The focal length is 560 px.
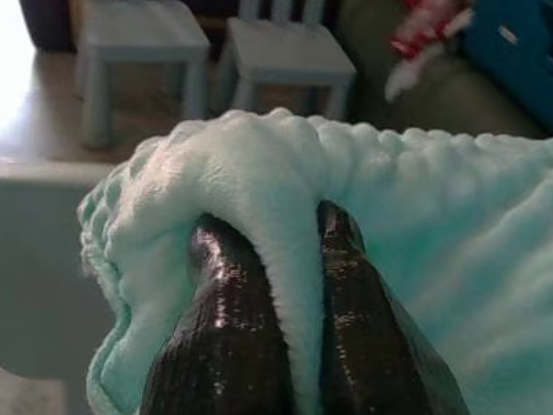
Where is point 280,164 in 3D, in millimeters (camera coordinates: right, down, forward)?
(1, -7, 91)

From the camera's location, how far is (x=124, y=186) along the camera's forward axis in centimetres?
12.1

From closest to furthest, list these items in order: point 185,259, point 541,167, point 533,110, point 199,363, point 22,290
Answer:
point 199,363
point 185,259
point 541,167
point 22,290
point 533,110

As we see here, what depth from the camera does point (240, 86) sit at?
4.524 feet

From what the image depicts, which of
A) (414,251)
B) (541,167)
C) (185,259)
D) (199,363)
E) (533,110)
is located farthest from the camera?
(533,110)

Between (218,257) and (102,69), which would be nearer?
(218,257)

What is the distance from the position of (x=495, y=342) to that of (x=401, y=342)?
0.049 meters

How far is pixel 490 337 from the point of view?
105mm

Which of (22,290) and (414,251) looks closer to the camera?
(414,251)

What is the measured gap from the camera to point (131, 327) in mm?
110

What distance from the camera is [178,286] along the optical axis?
10.4 cm

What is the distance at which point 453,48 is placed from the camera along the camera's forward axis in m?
1.200

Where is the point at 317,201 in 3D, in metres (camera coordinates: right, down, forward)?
(0.007, -0.001, 0.097)

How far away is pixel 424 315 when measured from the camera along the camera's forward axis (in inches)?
4.41

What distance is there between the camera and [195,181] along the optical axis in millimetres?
93

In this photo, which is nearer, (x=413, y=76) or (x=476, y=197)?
(x=476, y=197)

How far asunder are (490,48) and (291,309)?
114.8 centimetres

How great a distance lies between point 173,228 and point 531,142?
10.9cm

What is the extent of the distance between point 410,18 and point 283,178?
1.256 meters

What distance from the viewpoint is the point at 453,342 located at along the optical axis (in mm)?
106

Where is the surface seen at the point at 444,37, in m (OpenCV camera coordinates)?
(0.357, -0.361, 1.210)

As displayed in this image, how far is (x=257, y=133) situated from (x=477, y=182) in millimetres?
62

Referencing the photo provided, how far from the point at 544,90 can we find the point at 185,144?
99.3 centimetres
